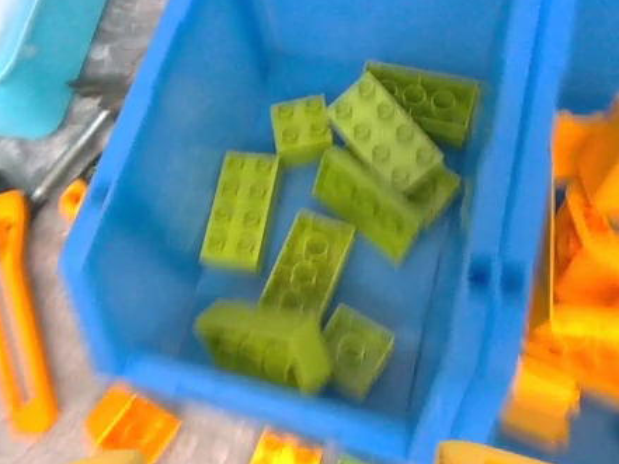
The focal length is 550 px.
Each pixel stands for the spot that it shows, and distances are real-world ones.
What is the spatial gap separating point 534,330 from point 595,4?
0.154 m

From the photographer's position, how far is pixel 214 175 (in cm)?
29.6

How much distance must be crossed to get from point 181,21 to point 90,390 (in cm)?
19.8

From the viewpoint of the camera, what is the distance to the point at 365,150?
29.7cm

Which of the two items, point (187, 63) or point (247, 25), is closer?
point (187, 63)

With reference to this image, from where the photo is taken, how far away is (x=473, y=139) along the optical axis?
286 millimetres

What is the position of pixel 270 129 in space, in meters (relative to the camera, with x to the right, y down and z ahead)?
(-0.024, -0.061, 0.333)

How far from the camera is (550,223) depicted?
24.3cm

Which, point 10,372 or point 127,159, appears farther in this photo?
point 10,372

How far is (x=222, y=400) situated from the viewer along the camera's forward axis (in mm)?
229

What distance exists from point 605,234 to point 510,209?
0.083 meters

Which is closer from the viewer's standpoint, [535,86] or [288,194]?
[535,86]

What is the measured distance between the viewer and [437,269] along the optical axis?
29.4cm

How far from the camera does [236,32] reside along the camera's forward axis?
0.287 m

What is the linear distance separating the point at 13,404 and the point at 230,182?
0.554 ft

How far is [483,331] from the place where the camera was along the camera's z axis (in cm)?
17.5

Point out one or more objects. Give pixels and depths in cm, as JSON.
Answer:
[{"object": "blue bin", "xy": [149, 222], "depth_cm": 23.6}]

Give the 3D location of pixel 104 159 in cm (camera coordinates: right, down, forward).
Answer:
(-8.0, -2.8, 21.3)
